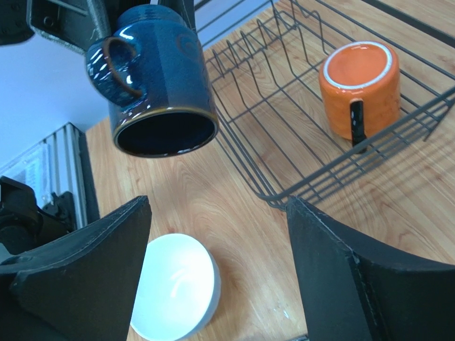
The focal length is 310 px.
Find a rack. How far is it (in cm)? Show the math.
Location: (293, 160)
Edges: (219, 143), (428, 25)
Span in pixels = √((428 − 219)² + (143 − 25)²) = 240 px
Actual span ≈ 31.1 cm
Depth = focal length × actual span ÷ span in pixels = 310 × 31.1 ÷ 240 = 40.2 cm
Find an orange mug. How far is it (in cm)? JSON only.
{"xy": [360, 67], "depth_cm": 33.5}
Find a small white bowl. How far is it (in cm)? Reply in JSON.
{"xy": [179, 282], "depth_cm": 40.3}
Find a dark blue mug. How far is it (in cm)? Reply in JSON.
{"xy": [145, 65], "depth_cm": 16.5}
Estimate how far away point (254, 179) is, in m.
0.44
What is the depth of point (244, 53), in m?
0.60
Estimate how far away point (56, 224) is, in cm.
49.7
